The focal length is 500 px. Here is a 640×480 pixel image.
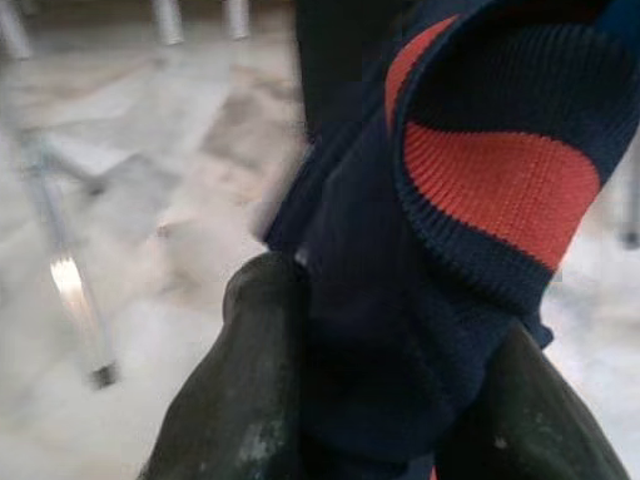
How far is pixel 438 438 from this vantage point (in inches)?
2.57

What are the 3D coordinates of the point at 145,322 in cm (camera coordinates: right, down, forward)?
(-28.9, 13.8, 83.9)

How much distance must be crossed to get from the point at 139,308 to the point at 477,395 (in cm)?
86.3

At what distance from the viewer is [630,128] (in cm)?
6.1

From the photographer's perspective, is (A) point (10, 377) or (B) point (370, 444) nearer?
(B) point (370, 444)

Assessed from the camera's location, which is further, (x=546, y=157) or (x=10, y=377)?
(x=10, y=377)

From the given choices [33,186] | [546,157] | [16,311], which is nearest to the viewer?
[546,157]

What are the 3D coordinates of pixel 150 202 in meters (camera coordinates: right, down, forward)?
(-0.334, -0.073, 1.009)

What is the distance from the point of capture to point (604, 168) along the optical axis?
2.45 inches

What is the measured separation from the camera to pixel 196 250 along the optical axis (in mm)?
941

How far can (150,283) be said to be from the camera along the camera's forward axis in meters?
0.887

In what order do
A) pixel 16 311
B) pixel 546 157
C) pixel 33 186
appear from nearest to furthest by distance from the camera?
1. pixel 546 157
2. pixel 33 186
3. pixel 16 311

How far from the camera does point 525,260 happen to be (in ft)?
0.185

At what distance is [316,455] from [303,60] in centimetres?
77.6

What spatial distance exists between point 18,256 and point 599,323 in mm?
1045

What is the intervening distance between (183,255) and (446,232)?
91.3 centimetres

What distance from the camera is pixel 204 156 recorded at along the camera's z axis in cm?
110.9

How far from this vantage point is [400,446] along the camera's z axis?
65mm

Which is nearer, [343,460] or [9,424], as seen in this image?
[343,460]

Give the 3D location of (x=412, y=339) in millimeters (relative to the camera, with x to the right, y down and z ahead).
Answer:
(11, 12, 61)

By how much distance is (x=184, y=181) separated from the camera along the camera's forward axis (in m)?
1.056

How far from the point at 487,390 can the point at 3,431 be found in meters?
0.886

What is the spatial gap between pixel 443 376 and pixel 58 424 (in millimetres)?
844
